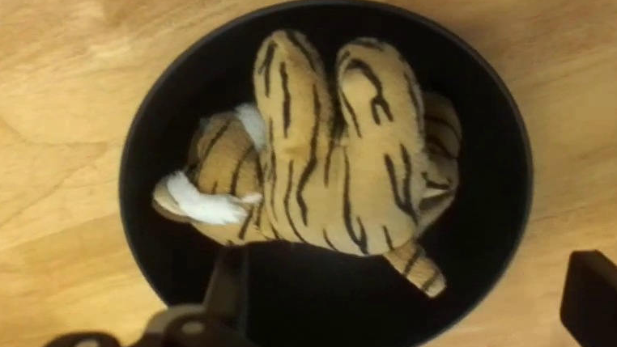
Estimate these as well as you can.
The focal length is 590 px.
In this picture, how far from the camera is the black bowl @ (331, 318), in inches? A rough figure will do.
It's about 12 inches away.
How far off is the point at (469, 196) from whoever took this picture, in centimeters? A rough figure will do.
Roughly 28 centimeters.
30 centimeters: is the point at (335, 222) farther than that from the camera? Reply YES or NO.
NO
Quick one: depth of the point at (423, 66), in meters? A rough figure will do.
I'd estimate 0.26 meters.
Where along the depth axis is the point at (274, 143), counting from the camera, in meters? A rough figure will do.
Maybe 0.23 meters.
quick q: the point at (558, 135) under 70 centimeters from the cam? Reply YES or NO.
YES
